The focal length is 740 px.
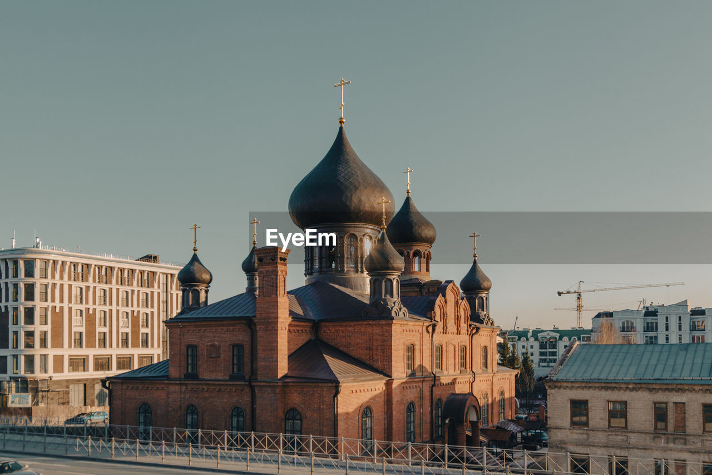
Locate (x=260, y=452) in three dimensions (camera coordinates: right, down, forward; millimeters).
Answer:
(-3804, 8511, 29344)

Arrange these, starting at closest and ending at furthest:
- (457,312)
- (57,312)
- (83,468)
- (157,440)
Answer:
(83,468) → (157,440) → (457,312) → (57,312)

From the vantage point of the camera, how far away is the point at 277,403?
31.0 metres

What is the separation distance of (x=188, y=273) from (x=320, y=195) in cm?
835

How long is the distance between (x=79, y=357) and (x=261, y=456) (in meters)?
50.1

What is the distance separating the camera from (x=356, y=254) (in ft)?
135

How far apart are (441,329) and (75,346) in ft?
147

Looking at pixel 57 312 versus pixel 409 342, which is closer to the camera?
pixel 409 342

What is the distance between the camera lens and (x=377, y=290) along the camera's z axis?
35250 millimetres

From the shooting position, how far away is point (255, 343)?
3266 centimetres

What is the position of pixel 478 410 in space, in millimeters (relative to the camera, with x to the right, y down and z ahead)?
(6417, 9063, 38906)

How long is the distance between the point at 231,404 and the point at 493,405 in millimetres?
20653

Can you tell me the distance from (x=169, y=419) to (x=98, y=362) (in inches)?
1687

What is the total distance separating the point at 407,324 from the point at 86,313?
47.2m

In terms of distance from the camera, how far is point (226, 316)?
109ft

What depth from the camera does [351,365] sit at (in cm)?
3312

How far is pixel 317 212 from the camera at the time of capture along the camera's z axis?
4091 cm

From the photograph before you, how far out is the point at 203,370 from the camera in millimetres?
33812

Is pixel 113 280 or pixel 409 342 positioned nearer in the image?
pixel 409 342

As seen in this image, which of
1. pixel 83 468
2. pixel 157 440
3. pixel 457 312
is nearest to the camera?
pixel 83 468

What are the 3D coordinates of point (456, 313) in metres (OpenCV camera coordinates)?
(5.65, 4.29, 41.62)

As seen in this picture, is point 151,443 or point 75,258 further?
point 75,258

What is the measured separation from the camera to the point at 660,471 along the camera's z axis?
2658 centimetres
